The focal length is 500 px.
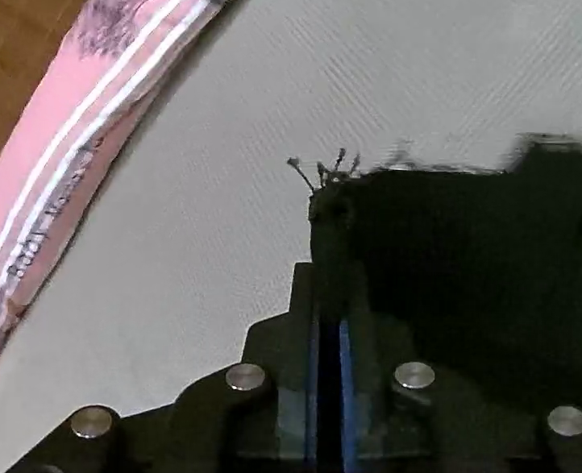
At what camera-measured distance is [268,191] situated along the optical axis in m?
0.31

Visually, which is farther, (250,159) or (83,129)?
(83,129)

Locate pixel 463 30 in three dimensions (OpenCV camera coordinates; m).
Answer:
(0.092, -0.108, 0.236)

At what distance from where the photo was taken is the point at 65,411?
0.44m

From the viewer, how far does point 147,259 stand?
395 millimetres

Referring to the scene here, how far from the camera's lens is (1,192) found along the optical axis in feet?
1.64

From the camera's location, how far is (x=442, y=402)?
0.08m

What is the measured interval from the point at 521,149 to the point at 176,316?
0.25m

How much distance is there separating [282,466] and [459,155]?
185mm

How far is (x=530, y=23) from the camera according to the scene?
207 millimetres

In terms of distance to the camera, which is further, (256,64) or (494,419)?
(256,64)

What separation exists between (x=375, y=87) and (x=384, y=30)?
40 millimetres

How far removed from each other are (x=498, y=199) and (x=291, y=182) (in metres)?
0.14

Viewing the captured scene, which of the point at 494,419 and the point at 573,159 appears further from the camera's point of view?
the point at 573,159

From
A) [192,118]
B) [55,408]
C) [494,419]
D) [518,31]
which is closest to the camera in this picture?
[494,419]

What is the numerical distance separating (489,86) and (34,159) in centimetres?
43.9

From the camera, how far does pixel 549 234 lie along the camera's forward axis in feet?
0.58

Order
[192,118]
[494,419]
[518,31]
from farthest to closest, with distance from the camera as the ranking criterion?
[192,118] > [518,31] > [494,419]

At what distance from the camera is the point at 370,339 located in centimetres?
9.4

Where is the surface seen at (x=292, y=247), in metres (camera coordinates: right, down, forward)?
(0.001, 0.007, 0.286)

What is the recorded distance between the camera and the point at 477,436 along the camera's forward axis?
0.07m

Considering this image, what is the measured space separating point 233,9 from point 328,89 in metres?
0.18

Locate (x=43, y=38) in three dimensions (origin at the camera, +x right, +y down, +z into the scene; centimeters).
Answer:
(-31.2, -23.1, 52.6)
